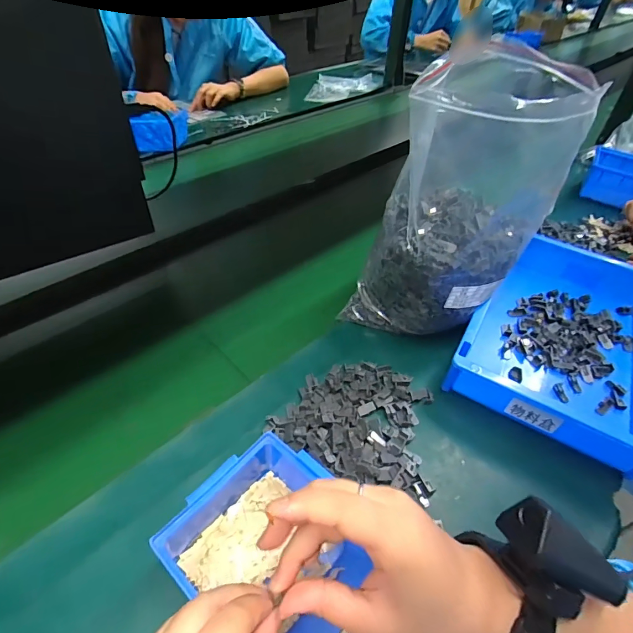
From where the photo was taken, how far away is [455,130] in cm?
46.3

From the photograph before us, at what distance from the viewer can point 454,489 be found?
15.10 inches

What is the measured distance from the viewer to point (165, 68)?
3.945ft

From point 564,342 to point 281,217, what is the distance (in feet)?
1.57

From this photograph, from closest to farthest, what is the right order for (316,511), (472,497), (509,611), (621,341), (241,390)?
(316,511) < (509,611) < (472,497) < (241,390) < (621,341)

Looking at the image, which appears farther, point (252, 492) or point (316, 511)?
point (252, 492)

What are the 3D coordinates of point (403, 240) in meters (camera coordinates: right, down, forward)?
(0.093, -0.082, 0.419)

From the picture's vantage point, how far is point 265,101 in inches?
50.51

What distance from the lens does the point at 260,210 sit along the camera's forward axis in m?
0.70

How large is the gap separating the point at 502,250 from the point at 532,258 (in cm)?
19.5

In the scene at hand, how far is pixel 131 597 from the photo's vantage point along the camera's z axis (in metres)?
0.30

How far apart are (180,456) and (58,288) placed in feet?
1.21

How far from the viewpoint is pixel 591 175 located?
805 millimetres

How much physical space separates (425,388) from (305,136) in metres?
0.73

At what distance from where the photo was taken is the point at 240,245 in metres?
0.70

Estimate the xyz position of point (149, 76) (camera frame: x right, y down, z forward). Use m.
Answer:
(-0.513, -0.737, 1.203)

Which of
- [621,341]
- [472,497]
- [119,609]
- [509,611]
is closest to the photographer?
[509,611]

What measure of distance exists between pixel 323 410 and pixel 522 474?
0.730ft

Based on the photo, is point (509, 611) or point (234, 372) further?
point (234, 372)

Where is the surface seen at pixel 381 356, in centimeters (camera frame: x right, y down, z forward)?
(8.3, 5.1, 50.1)

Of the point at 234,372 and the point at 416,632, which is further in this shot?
the point at 234,372

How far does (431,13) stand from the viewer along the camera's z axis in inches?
72.98

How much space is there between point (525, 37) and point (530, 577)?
216.7 centimetres
